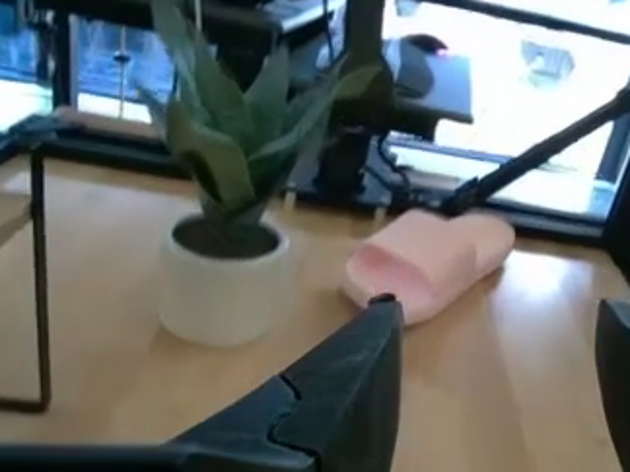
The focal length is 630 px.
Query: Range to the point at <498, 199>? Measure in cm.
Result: about 79.3 cm
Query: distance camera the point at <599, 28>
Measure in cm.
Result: about 276.2 cm
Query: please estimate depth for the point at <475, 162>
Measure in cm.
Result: about 91.7 cm
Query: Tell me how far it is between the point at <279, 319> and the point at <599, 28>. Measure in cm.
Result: about 280.9 cm
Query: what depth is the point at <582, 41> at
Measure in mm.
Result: about 2820 mm
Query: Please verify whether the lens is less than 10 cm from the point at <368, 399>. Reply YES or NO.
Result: YES
